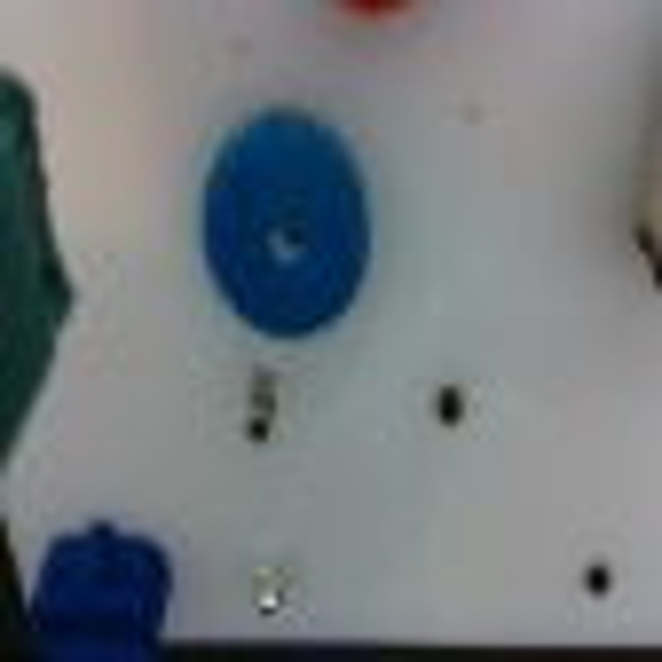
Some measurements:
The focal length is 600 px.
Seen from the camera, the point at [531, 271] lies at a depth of 33.2 centimetres.
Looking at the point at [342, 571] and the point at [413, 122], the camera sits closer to the point at [413, 122].
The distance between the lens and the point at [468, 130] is 30.8 centimetres.
